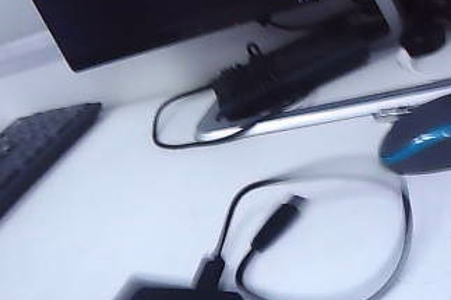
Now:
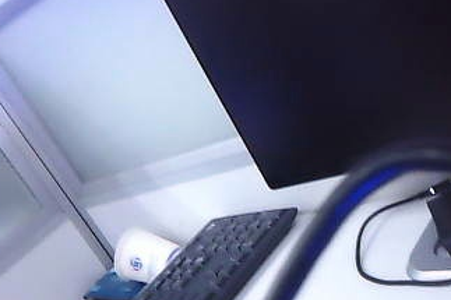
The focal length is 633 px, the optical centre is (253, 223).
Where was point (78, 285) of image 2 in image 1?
out of view
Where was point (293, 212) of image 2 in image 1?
[97, 106]
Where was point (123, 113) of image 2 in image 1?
out of view
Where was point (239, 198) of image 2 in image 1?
[45, 96]
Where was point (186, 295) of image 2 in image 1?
out of view
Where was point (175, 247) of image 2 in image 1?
out of view
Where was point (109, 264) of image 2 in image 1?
out of view
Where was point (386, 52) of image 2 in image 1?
out of view
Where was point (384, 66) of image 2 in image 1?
out of view
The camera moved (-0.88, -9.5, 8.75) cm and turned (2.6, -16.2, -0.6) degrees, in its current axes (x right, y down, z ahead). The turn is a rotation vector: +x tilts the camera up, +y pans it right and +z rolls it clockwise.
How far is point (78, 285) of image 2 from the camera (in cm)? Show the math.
In image 1: out of view, so can't triangulate
Estimated depth ≈ 95.3 cm
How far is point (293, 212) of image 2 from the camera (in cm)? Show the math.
In image 1: (97, 106)
Lens distortion: small
Without the rotation = (97, 106) rotated by (-2.6, 16.2, 0.6) degrees = (281, 138)
Shift in y = 138 − 212 = -74 px
Pixels from centre = 138 − 223 = -85 px
Depth = (focal length × move down − pixels from centre × move ahead) ÷ shift = (633 × (-9.5) − (-85) × 8.75) ÷ (-74) = (-6013.5 − (-743.75)) ÷ (-74) = -5269.75 ÷ (-74) = 71.2 cm
